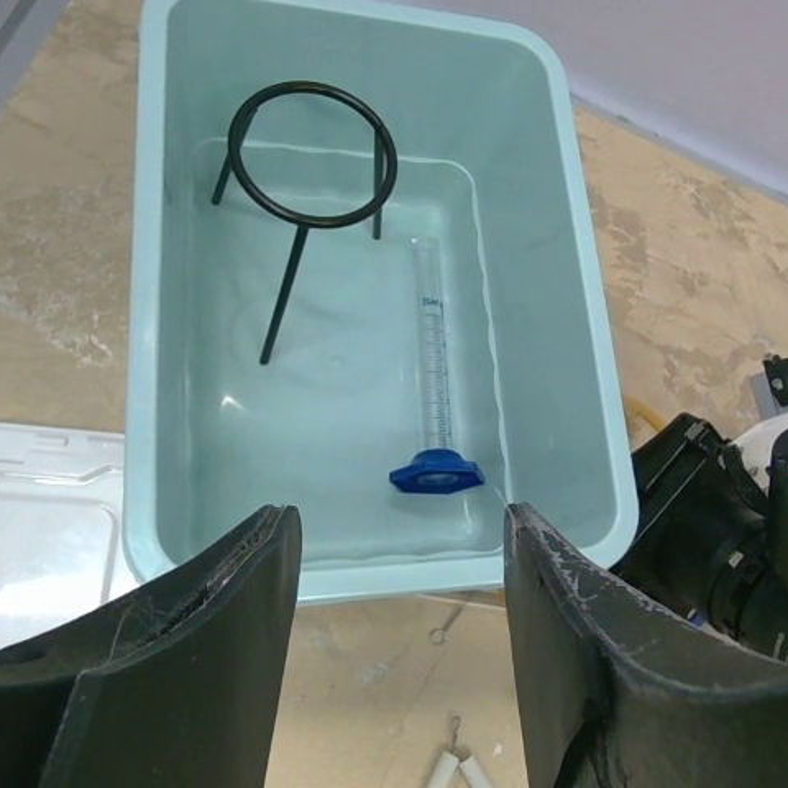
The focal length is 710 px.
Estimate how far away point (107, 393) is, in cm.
40.2
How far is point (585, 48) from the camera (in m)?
0.55
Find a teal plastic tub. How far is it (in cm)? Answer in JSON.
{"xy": [294, 430], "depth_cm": 42.4}
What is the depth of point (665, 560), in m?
0.34
